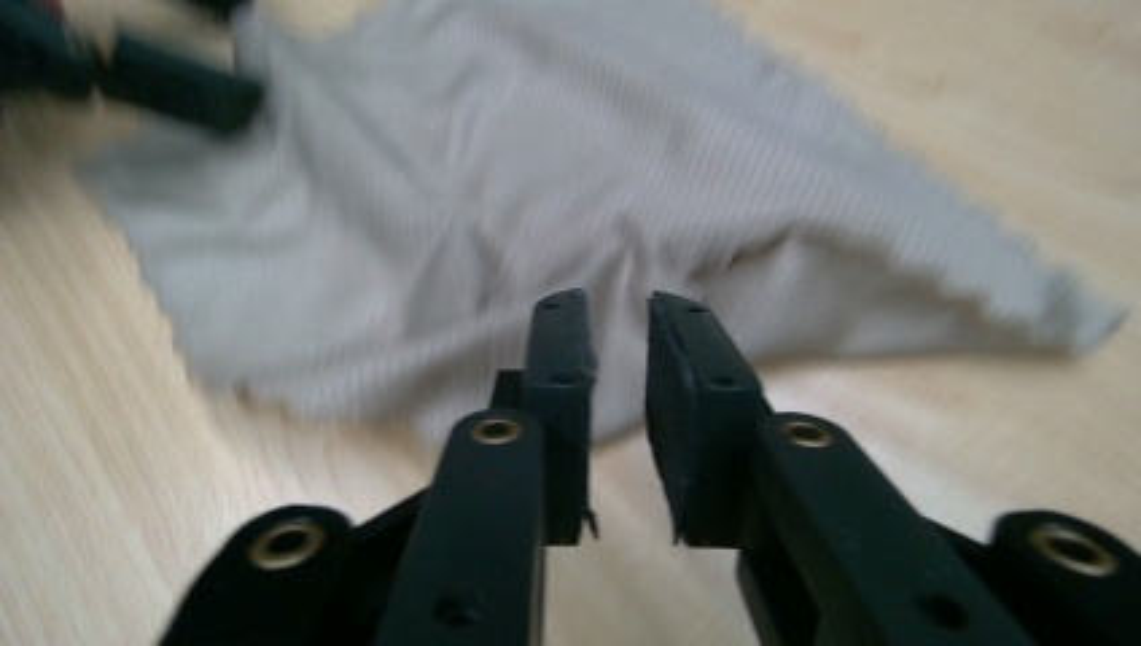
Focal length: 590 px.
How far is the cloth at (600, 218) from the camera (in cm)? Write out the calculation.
Actual size ≈ 27.5 cm
Edges: (114, 218), (994, 218)
Size in the image = 994 - 114 = 880 px
Distance from the camera = focal length × actual size / size in the image = 590 × 27.5 / 880 = 18.4 cm
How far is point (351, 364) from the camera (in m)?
0.158
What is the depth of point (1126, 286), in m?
0.165
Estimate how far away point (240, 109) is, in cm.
18.8
